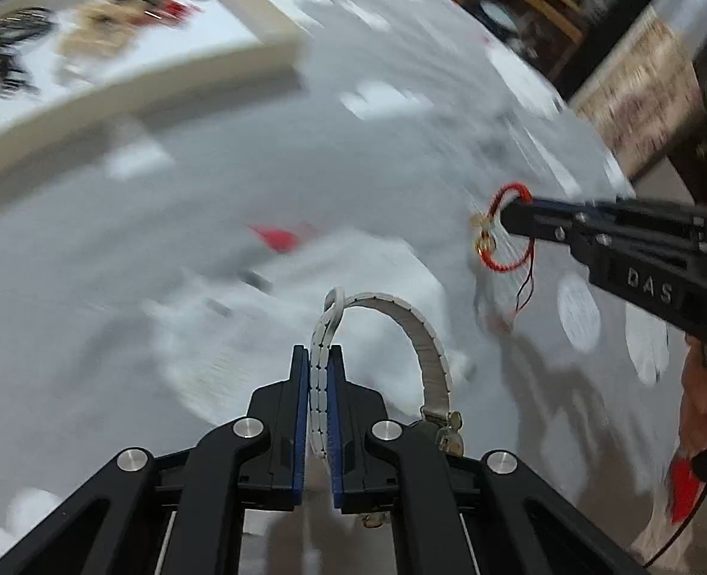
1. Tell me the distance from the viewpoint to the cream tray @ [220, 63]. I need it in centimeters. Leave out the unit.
19.8
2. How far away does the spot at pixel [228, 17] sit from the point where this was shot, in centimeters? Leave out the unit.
25.6
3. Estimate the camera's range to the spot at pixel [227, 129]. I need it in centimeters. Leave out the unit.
20.8
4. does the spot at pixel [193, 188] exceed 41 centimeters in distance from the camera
No.
